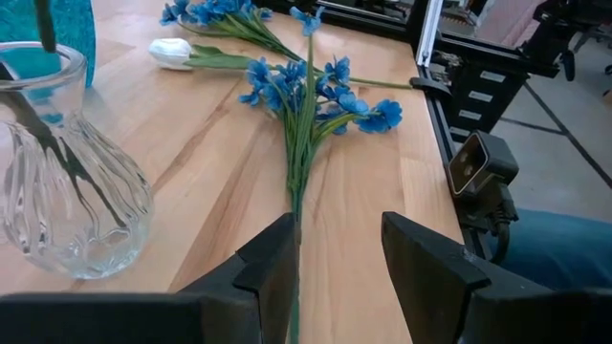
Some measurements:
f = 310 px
In a horizontally mirrored copy of this shot, the blue flower near (338, 70) sits on which side of the teal vase, right or left?
Answer:
left
With columns numbered from the left edge, is the column shift that would bring the teal vase to the centre positive or negative?
Answer:
positive
